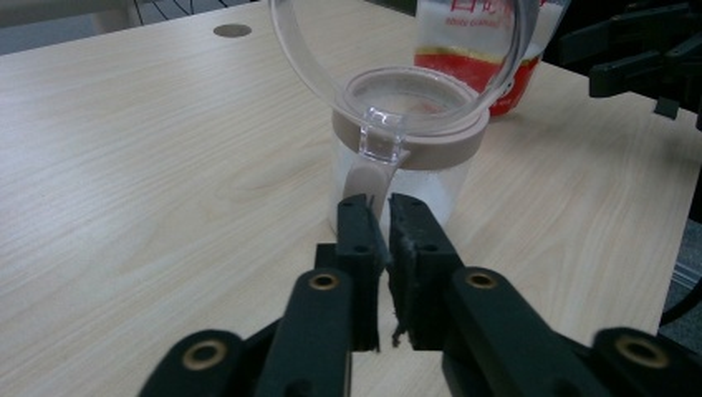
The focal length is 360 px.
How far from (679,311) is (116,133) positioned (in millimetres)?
574

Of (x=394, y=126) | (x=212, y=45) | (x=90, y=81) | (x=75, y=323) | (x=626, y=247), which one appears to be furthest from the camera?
(x=212, y=45)

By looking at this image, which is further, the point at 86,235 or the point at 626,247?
the point at 626,247

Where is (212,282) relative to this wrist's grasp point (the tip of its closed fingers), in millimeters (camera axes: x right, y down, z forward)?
(-88, 40, 90)

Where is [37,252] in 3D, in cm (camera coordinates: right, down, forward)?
(-18.3, 3.1, 20.8)

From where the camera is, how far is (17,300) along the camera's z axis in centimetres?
18.6

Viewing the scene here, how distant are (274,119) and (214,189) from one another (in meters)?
0.10

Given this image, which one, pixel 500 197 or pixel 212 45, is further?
pixel 212 45

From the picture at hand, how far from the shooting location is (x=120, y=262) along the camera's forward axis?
0.21 m

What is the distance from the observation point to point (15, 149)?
27.0cm

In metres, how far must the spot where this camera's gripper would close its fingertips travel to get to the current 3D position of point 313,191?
0.15

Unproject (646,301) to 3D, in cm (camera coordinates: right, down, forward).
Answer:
(17.8, 6.2, 21.5)

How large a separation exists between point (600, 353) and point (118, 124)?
1.160 feet

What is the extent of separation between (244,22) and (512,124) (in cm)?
38.7

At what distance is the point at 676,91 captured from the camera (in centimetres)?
39.6

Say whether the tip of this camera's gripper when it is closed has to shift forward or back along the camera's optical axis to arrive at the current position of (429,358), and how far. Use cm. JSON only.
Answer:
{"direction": "forward", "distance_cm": 6.8}

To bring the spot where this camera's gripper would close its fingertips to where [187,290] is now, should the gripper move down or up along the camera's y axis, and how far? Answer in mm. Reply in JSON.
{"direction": "down", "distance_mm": 43}

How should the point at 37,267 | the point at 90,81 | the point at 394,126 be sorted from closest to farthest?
the point at 394,126 < the point at 37,267 < the point at 90,81

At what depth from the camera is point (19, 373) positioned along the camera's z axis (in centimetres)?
16.2

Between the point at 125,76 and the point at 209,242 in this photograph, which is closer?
the point at 209,242

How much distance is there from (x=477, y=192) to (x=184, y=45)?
1.249 feet

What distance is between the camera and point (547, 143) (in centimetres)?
33.0

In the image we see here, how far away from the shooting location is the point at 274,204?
0.25m

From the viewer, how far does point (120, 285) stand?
0.20 metres

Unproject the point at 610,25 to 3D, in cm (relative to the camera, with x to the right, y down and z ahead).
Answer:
(22.4, -15.0, 30.9)

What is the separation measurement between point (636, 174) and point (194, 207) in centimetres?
35.7

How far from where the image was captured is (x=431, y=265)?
0.252 ft
